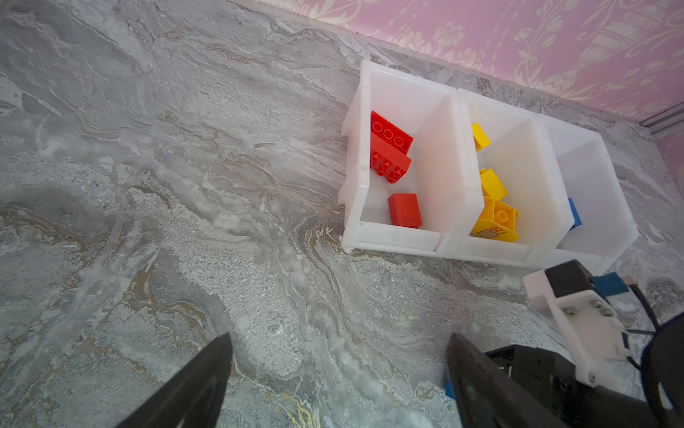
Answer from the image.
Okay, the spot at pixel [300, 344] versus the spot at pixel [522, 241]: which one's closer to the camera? the spot at pixel [300, 344]
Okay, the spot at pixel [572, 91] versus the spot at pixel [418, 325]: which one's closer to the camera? the spot at pixel [418, 325]
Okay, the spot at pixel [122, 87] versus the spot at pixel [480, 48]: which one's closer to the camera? the spot at pixel [122, 87]
